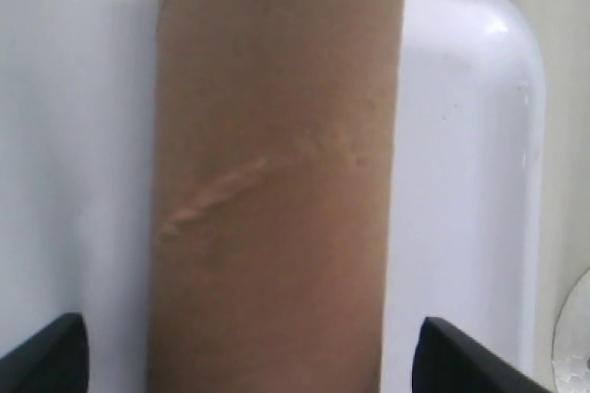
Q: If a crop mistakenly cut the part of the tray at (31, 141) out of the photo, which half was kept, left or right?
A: right
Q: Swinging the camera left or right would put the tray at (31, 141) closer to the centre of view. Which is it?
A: left
